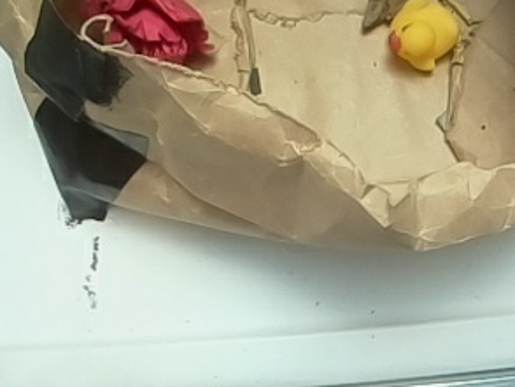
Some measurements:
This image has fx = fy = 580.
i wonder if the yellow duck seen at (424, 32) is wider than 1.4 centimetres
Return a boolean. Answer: True
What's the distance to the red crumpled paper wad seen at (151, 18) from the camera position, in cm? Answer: 26.0
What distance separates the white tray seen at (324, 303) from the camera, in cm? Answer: 28.7
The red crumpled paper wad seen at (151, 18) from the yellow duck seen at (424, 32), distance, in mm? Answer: 129
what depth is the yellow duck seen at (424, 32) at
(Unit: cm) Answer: 27.5
